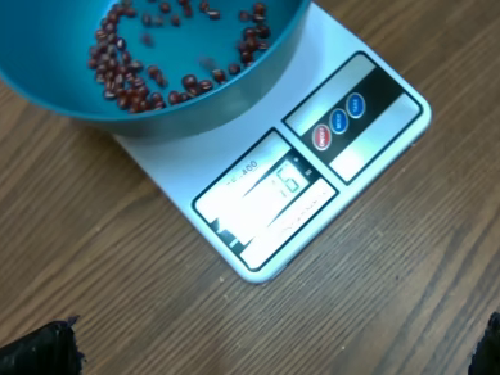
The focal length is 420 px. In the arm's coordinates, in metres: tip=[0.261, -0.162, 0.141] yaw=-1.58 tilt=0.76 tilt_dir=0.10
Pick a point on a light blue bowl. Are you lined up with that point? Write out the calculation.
Light blue bowl: at (40, 5)
Going straight down, the gripper lands at: (308, 334)
Error right in the image ≈ -0.143 m
Error up in the image ≈ 0.173 m
Image right, in the arm's axes = (cos(yaw), sin(yaw)) = (cos(-1.58), sin(-1.58)) = (-0.009, -1.000)
Image up, in the arm's axes = (-sin(yaw), cos(yaw)) = (1.000, -0.009)
Move = error right * image right + error up * image up = -0.143 * (-0.009, -1.000) + 0.173 * (1.000, -0.009) = (0.174, 0.141) m
Goal = tip + move = (0.261, -0.162) + (0.174, 0.141) = (0.435, -0.021) m
Distance to move = sqrt(0.174^2 + 0.141^2) = 0.224 m
Lined up (within 0.02 m)? 0.224 >= 0.02, so no
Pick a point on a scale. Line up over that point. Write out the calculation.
Scale: at (260, 177)
Going straight down, the gripper lands at: (308, 334)
Error right in the image ≈ -0.026 m
Error up in the image ≈ 0.088 m
Image right, in the arm's axes = (cos(yaw), sin(yaw)) = (cos(-1.58), sin(-1.58)) = (-0.009, -1.000)
Image up, in the arm's axes = (-sin(yaw), cos(yaw)) = (1.000, -0.009)
Move = error right * image right + error up * image up = -0.026 * (-0.009, -1.000) + 0.088 * (1.000, -0.009) = (0.088, 0.025) m
Goal = tip + move = (0.261, -0.162) + (0.088, 0.025) = (0.349, -0.137) m
Distance to move = sqrt(0.088^2 + 0.025^2) = 0.091 m
Already lined up (within 0.02 m)? 0.091 >= 0.02, so no
